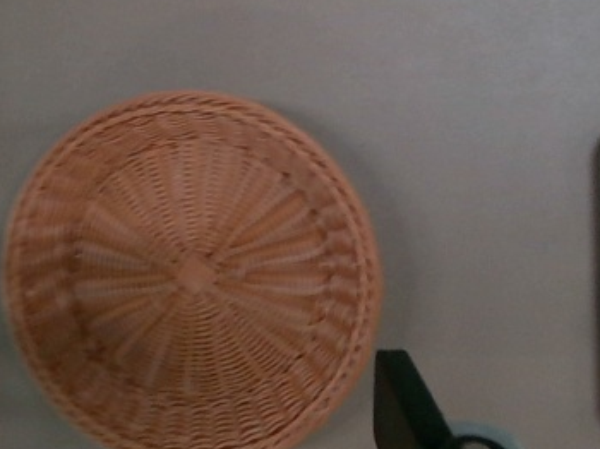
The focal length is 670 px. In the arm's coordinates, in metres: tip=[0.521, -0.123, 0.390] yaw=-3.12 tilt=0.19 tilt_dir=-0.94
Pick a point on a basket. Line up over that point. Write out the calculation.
Basket: at (194, 276)
Where the gripper would land: (297, 200)
Offset right in the picture ≈ -0.085 m
Offset up in the picture ≈ -0.064 m
Picture right, in the arm's axes = (cos(yaw), sin(yaw)) = (cos(-3.12), sin(-3.12)) = (-1.000, -0.022)
Picture up, in the arm's axes = (-sin(yaw), cos(yaw)) = (0.022, -1.000)
Move = offset right · picture right + offset up · picture up = -0.085 · (-1.000, -0.022) + (-0.064) · (0.022, -1.000) = (0.084, 0.066) m
Target = tip + move = (0.521, -0.123) + (0.084, 0.066) = (0.605, -0.057) m
Distance to move = √(0.084² + 0.066²) = 0.107 m
Lined up already (within 0.02 m)? 0.107 ≥ 0.02, so no
